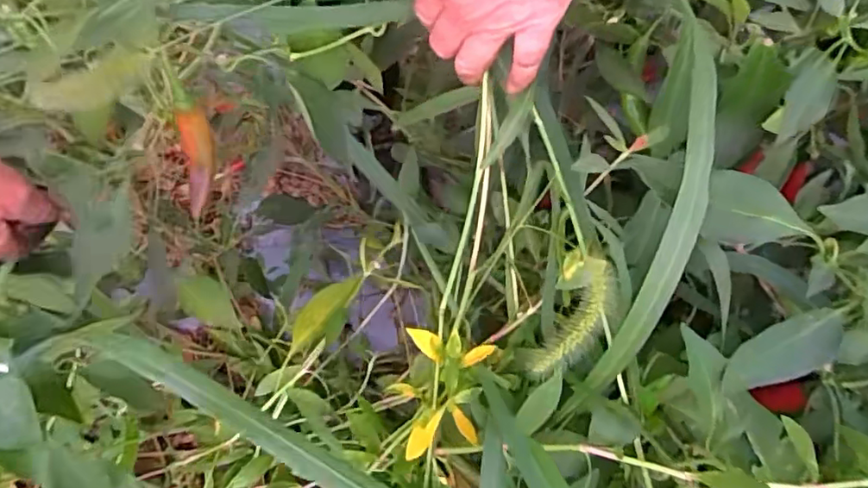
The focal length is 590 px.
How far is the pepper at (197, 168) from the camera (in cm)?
42.2
